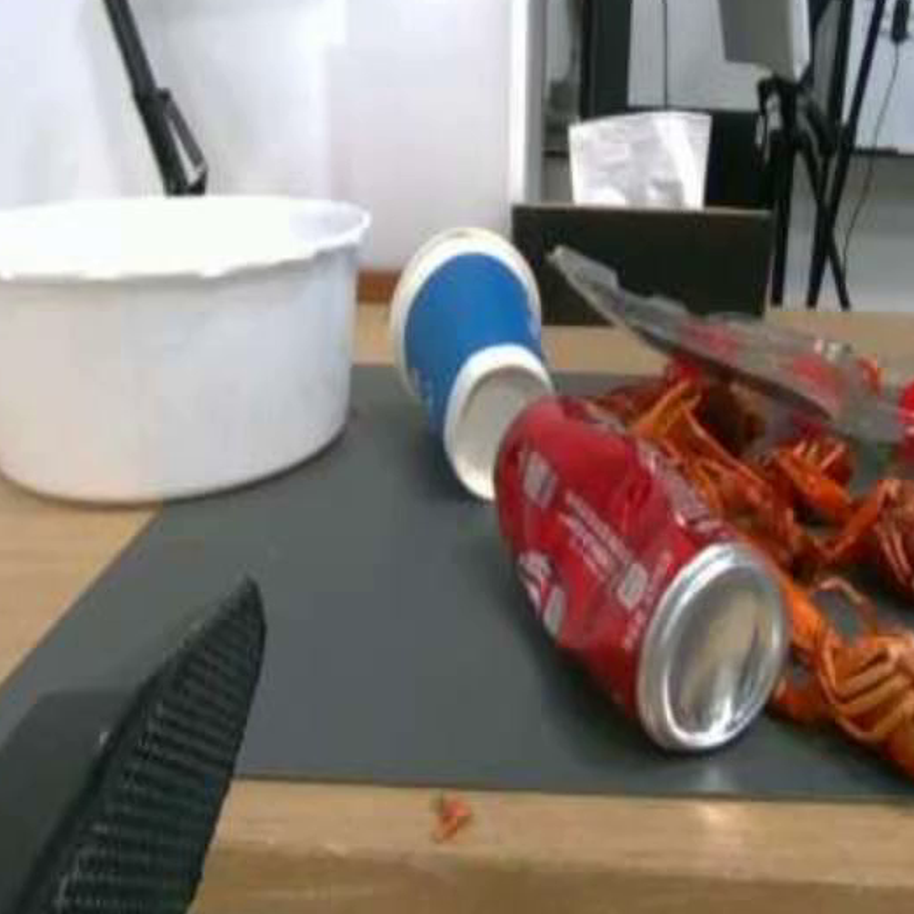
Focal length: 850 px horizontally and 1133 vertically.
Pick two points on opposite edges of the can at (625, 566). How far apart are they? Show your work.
Physical size ≈ 13.9 cm
Opposite edges: (503, 444), (764, 705)
Apparent size = √((764 − 503)² + (705 − 444)²) = 369 px
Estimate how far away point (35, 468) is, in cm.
41.5
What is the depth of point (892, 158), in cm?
258.7
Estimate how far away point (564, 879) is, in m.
0.239
